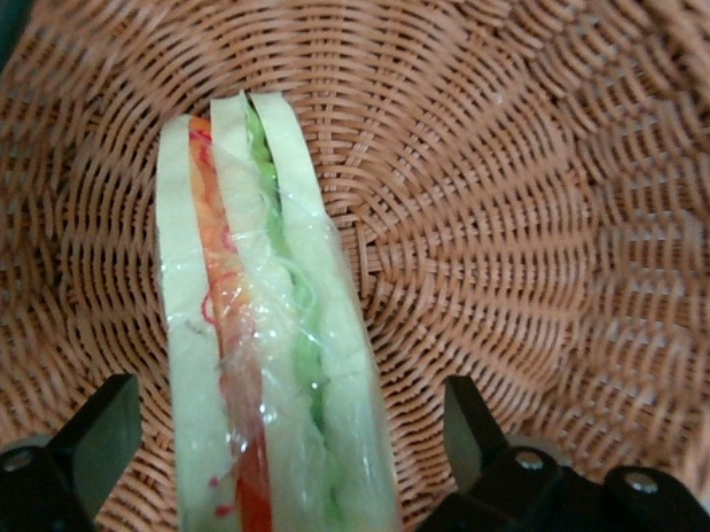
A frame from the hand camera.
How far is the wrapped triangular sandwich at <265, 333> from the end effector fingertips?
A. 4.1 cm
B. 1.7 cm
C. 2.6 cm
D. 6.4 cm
A.

